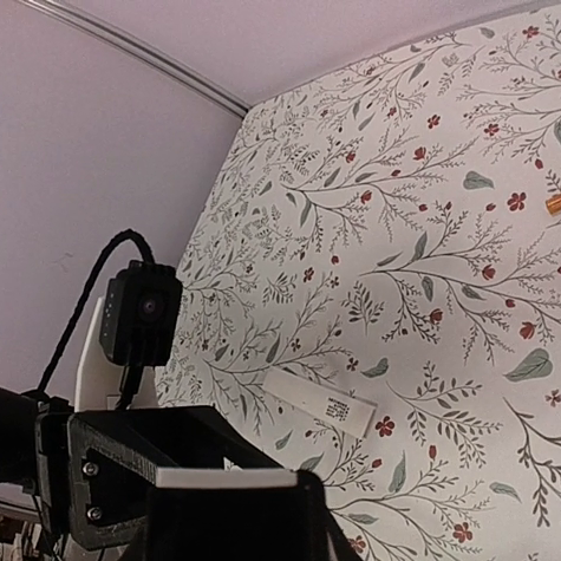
Q1. Planning a pinch grasp on the label @ 345,412: how wide is it in centimeters?
A1. A grasp on the label @ 345,412 requires a jaw opening of about 2.8 centimeters.

